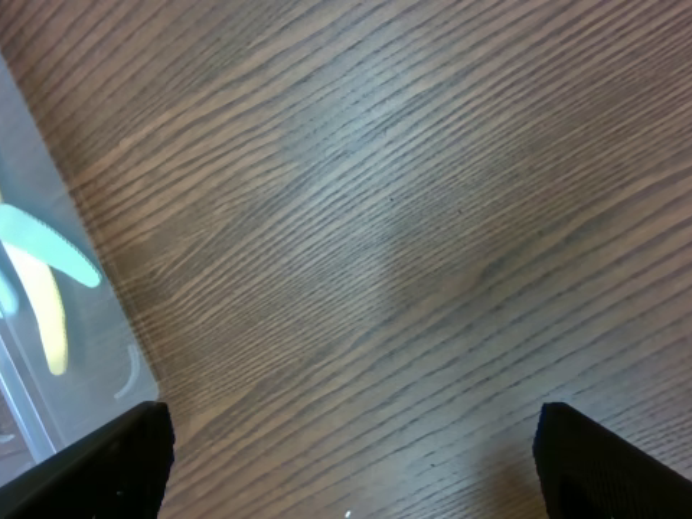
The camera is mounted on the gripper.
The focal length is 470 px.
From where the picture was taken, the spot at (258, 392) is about 11.1 inches away.
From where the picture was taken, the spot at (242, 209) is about 10.4 inches away.
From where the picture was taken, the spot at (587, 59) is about 8.7 inches away.
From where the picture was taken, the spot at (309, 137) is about 9.9 inches away.
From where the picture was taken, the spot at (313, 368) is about 10.7 inches away.
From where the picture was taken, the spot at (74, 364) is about 11.8 inches away.
